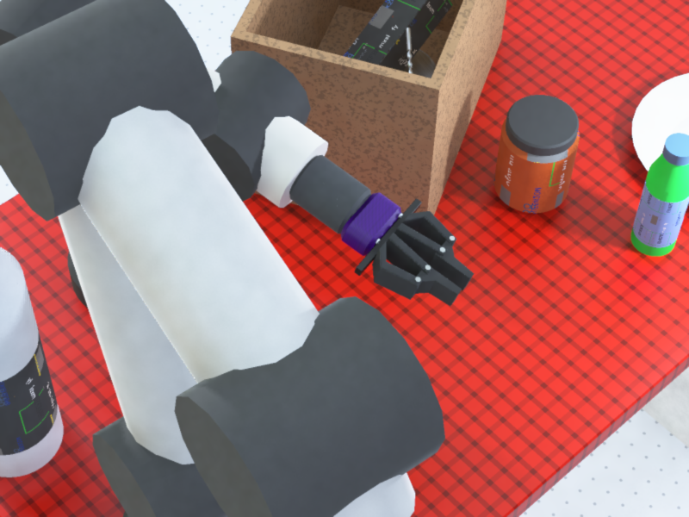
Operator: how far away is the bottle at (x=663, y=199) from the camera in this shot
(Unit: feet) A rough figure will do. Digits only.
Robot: 5
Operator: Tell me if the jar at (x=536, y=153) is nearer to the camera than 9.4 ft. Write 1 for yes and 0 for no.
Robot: 1
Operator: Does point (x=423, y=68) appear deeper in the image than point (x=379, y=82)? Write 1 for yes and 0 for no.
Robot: 1
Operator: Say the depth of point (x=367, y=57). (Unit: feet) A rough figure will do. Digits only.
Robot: 5
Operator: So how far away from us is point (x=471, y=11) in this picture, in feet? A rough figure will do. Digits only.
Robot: 5
